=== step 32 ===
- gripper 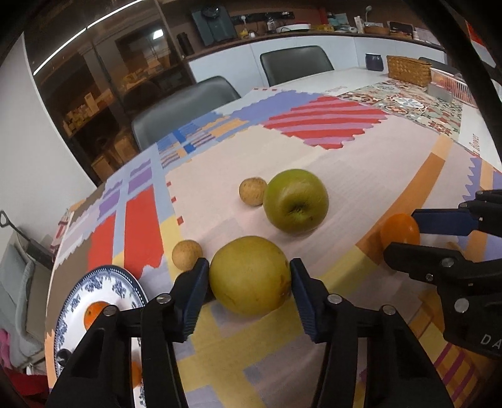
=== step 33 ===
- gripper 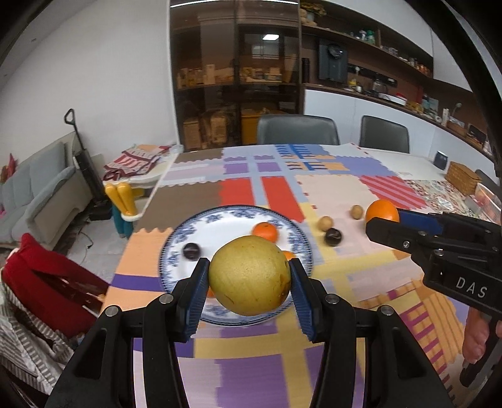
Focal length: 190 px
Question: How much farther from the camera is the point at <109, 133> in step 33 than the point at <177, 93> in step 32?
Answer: 795 mm

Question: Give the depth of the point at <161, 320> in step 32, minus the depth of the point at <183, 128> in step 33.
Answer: -1140 mm

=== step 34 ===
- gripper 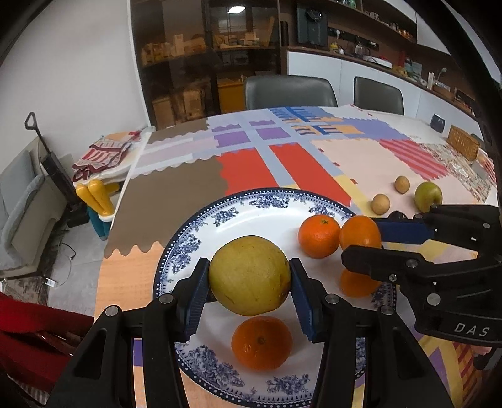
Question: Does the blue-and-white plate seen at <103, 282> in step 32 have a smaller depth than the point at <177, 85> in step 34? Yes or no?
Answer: yes

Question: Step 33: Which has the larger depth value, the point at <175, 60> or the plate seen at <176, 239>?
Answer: the point at <175, 60>

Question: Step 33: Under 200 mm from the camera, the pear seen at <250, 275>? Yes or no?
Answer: yes

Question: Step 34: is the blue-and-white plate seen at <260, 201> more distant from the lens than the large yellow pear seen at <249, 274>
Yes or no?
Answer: yes

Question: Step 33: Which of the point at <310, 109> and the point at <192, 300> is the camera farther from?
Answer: the point at <310, 109>

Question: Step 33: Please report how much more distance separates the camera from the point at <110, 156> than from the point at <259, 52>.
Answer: about 433 mm

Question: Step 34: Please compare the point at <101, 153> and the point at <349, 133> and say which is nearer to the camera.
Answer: the point at <349, 133>

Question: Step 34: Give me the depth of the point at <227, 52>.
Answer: about 852 mm

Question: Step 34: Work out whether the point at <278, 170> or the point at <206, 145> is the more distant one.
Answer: the point at <206, 145>

